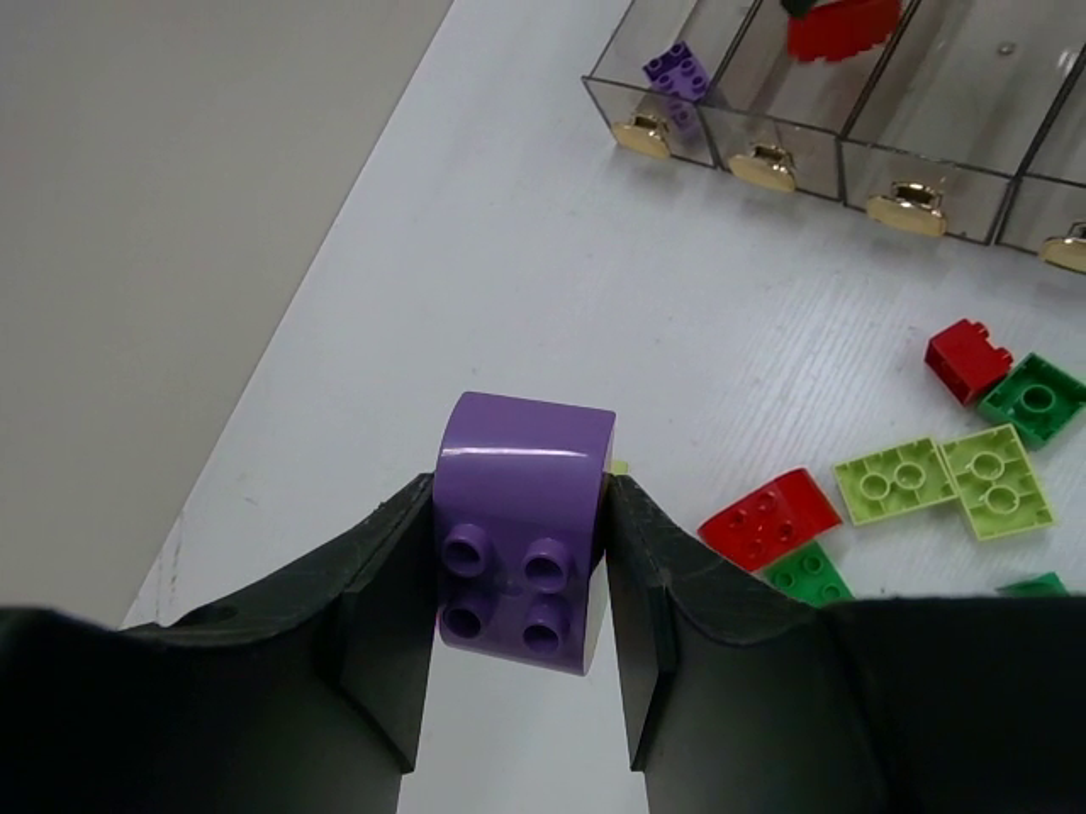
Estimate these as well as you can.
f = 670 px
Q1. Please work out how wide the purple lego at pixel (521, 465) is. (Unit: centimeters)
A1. Roughly 3 cm.

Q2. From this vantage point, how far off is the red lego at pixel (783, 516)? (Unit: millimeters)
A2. Roughly 309 mm.

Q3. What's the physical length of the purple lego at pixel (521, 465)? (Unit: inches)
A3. Roughly 2 in.

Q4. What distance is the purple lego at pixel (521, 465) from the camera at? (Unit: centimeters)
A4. Roughly 12 cm.

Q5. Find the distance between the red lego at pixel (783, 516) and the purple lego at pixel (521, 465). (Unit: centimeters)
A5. Roughly 22 cm.

